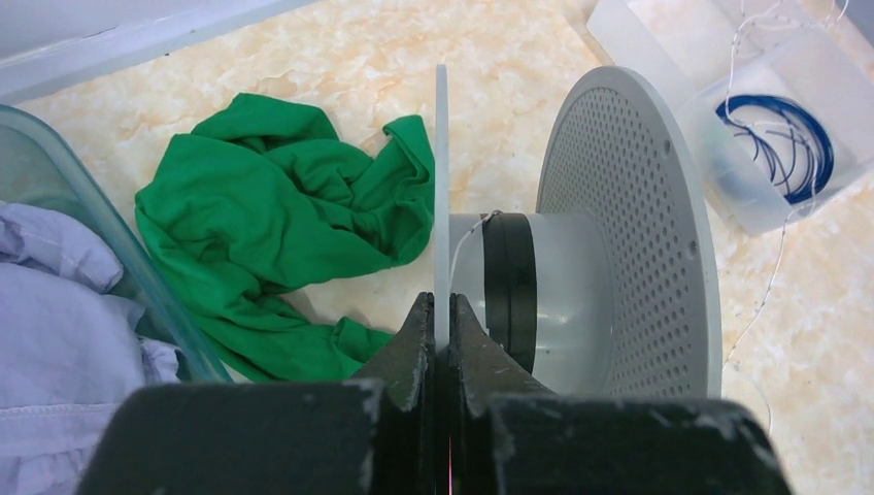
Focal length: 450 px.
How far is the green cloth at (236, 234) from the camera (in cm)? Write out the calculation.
Real size: about 20.2 cm
Edges: (137, 222), (415, 258)
Size in the image = sqrt((415 - 137)^2 + (258 - 222)^2) = 280 px
Distance from the camera = focal length * real size / size in the image = 450 * 20.2 / 280 = 32.5 cm
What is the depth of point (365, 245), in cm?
35.4
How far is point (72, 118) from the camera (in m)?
0.403
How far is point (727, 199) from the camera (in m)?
0.438
